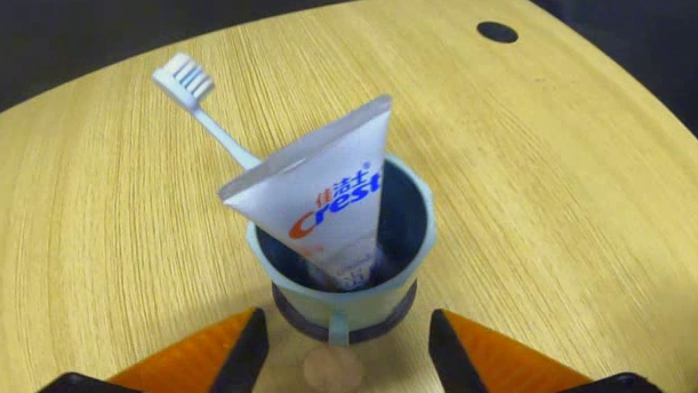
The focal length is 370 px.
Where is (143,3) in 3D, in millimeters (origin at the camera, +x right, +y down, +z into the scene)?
(-227, -235, 301)

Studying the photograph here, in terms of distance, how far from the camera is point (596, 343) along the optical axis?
230mm

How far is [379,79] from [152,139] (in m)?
0.266

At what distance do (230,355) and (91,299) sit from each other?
234 mm

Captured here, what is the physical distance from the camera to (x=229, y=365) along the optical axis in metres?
0.106

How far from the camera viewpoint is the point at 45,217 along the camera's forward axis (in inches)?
11.54

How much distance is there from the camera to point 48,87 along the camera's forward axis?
1.155 feet

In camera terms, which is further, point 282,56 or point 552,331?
point 282,56

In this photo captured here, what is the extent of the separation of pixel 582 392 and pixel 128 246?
13.28 inches

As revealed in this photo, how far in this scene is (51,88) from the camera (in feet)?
1.175

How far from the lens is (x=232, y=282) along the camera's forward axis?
272 millimetres

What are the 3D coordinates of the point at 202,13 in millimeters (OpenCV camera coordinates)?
(-171, -239, 351)

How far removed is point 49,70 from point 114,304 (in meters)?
0.346

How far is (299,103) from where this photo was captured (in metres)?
0.371

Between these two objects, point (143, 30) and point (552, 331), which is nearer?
point (552, 331)

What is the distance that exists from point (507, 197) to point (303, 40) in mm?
322

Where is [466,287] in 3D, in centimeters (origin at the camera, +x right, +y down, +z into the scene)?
(9.0, 8.1, 26.5)

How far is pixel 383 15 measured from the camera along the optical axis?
447 mm

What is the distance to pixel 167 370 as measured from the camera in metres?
0.094

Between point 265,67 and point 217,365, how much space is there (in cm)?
37.8
